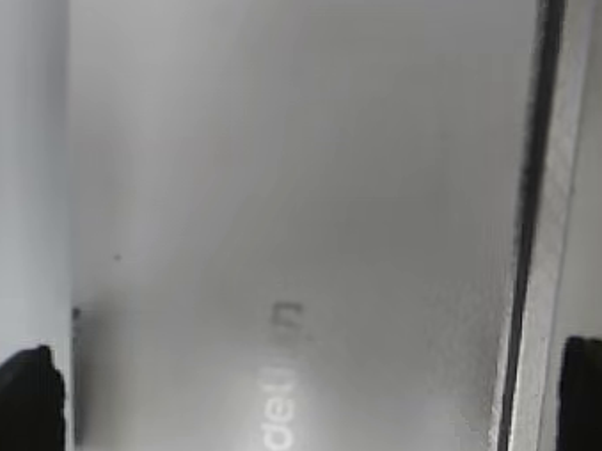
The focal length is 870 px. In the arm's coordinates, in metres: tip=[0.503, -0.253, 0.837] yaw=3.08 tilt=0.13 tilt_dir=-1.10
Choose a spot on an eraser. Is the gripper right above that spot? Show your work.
Eraser: at (297, 181)
Where the gripper would land: (307, 387)
Gap right in the picture ≈ -0.001 m
Gap up in the picture ≈ 0.030 m
Picture right, in the arm's axes = (cos(yaw), sin(yaw)) = (cos(3.08), sin(3.08)) = (-0.998, 0.062)
Picture up, in the arm's axes = (-sin(yaw), cos(yaw)) = (-0.062, -0.998)
Move = gap right × picture right + gap up × picture up = -0.001 × (-0.998, 0.062) + 0.030 × (-0.062, -0.998) = (-0.001, -0.030) m
Target = tip + move = (0.503, -0.253) + (-0.001, -0.030) = (0.502, -0.283) m
Distance to move = √((-0.001)² + (-0.030)²) = 0.030 m
Lined up (within 0.02 m)? 0.030 ≥ 0.02, so no
